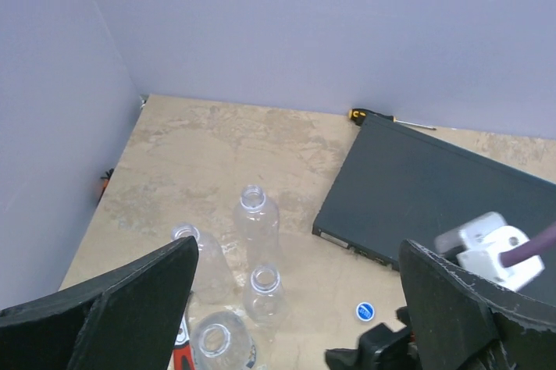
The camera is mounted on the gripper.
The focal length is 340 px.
- If the bottle @ (223, 350) slid steadily leftward across the picture while the blue cap @ (364, 308) stayed put, would their side-to-side gap shrink at first?
- no
- To carry something from the bottle @ (223, 350) over to the blue cap @ (364, 308), which direction in the camera image does the arm travel, right or left?
- right
- A rangefinder aimed at the blue cap @ (364, 308) accidentally measured the bottle @ (223, 350) instead. Is the resulting reading for the blue cap @ (364, 308) too low or too high?
- too low
